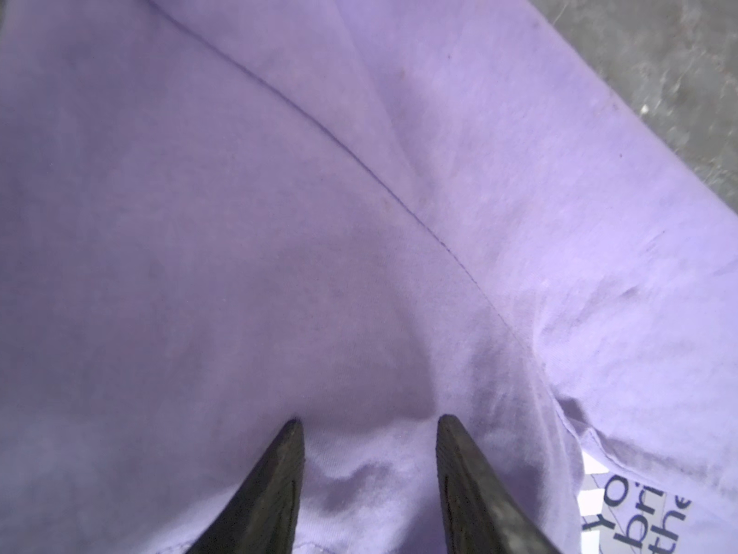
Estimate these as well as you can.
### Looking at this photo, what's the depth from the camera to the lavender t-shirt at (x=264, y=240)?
0.094 meters

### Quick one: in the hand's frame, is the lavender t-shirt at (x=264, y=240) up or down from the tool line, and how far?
0.052 meters up

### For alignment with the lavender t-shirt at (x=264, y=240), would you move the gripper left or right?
Left

